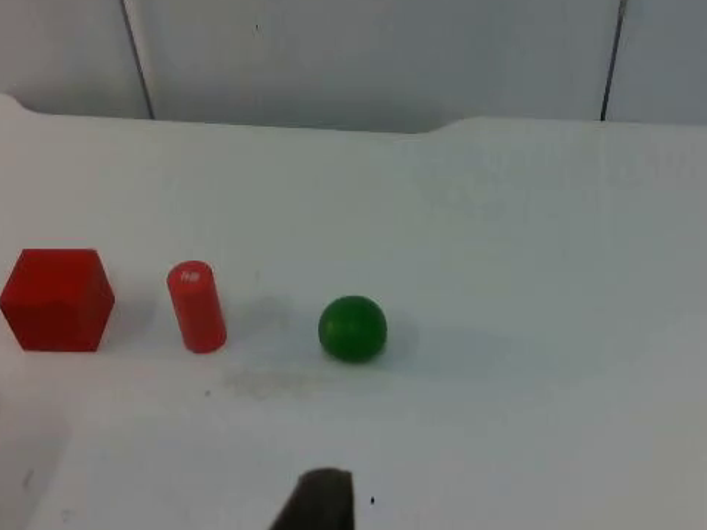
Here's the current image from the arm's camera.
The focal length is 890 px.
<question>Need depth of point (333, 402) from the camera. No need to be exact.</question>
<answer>about 57 cm</answer>
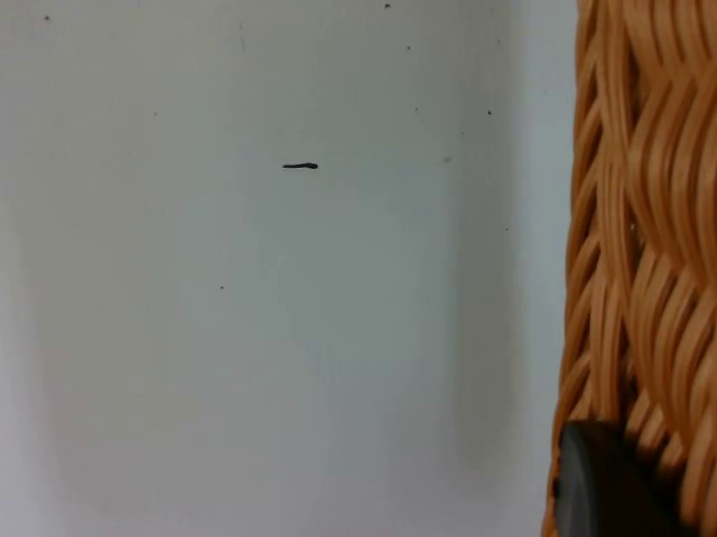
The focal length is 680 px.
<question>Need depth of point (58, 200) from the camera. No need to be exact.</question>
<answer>about 24 cm</answer>
